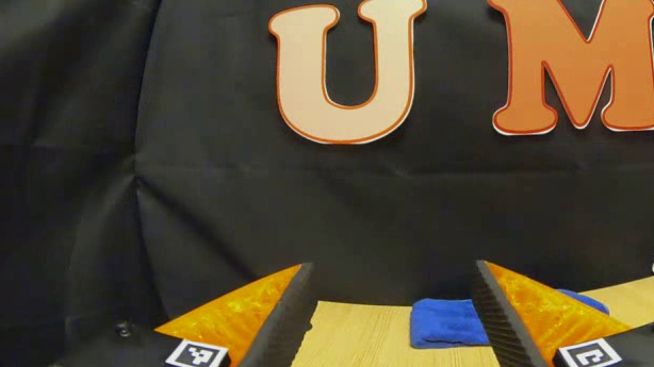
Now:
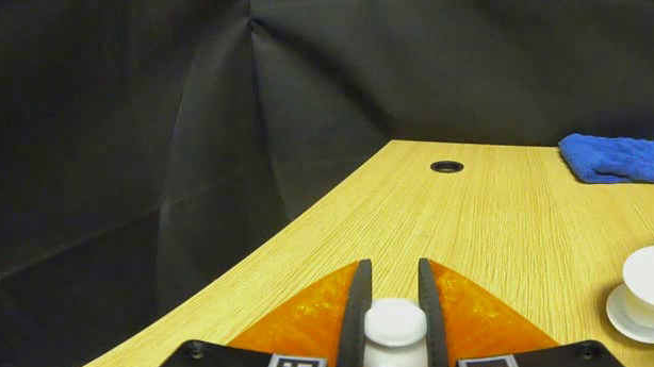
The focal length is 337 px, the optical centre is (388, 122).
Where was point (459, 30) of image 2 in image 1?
[308, 207]
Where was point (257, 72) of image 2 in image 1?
[143, 223]
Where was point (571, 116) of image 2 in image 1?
[420, 284]
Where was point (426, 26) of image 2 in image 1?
[280, 201]
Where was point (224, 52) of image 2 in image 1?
[111, 207]
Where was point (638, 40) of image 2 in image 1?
[489, 211]
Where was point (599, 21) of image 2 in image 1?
[445, 197]
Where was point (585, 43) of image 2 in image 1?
[430, 218]
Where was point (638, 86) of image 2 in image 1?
[490, 254]
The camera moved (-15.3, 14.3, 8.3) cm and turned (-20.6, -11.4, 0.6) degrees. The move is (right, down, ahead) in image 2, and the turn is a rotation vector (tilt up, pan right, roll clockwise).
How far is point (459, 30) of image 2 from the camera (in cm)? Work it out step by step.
Match in image 1: (308, 207)
Lens distortion: too large to triangulate
Depth by eye ~ 58.5 cm
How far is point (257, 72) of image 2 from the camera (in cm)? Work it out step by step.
Match in image 1: (143, 223)
Lens distortion: too large to triangulate
Depth by eye ~ 66.6 cm
